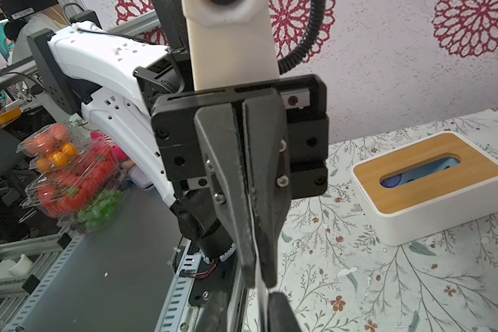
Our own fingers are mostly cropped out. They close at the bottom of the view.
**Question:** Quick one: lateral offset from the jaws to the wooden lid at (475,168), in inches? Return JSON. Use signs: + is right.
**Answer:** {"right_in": 12.4}

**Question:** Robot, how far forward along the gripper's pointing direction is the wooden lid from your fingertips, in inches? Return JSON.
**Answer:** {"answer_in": 11.4}

